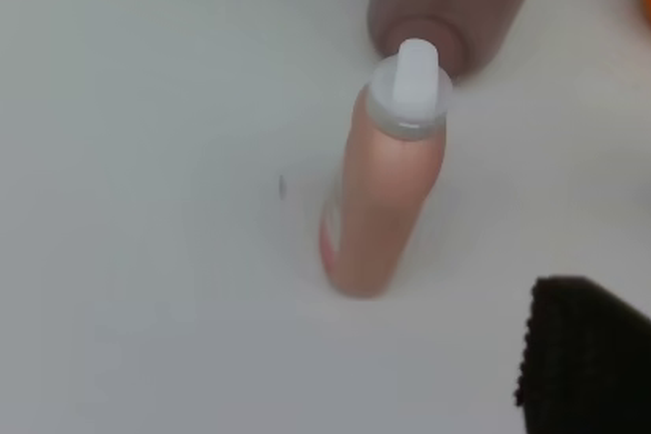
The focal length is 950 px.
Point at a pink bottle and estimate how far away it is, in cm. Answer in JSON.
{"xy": [393, 160], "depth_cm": 32.9}
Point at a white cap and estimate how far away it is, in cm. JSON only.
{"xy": [410, 89], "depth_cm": 32.0}
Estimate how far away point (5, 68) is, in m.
0.458
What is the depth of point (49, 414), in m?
0.363
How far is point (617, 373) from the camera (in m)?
0.098
